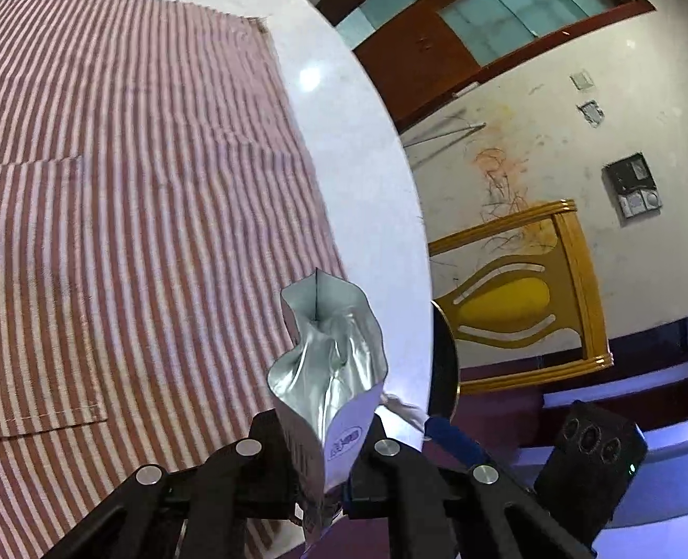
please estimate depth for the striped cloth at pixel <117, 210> 0.139 metres.
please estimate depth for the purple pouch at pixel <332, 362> 0.066 metres.
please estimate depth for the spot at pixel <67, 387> 0.099 metres.
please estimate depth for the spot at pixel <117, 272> 0.132 metres.
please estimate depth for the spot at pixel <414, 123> 1.645 metres.
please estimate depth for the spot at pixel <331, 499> 0.069 metres.
